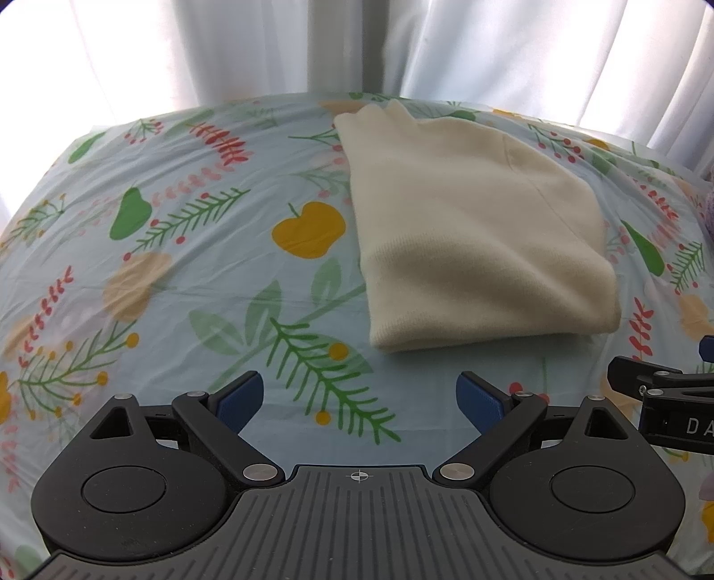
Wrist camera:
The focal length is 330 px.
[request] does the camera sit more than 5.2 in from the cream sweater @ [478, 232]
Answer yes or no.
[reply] yes
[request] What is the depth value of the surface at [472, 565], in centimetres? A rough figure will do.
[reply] It's about 3 cm away.
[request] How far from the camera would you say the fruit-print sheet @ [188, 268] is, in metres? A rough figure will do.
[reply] 0.26 m from the camera.
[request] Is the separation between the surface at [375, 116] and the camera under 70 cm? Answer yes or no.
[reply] yes
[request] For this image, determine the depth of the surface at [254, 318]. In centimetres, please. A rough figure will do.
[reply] It's about 24 cm away.
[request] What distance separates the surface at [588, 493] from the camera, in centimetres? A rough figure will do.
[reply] I'd say 4 cm.
